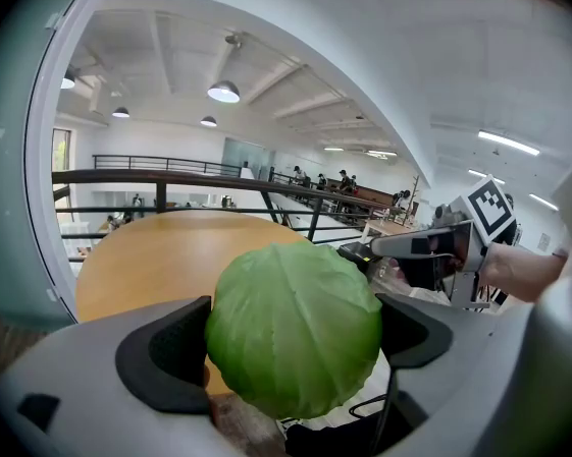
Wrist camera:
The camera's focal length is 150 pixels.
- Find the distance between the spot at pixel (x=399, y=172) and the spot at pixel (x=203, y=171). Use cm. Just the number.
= 863
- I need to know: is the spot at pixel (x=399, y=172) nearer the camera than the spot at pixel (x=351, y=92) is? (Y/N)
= N
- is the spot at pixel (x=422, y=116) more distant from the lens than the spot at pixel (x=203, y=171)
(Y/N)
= N
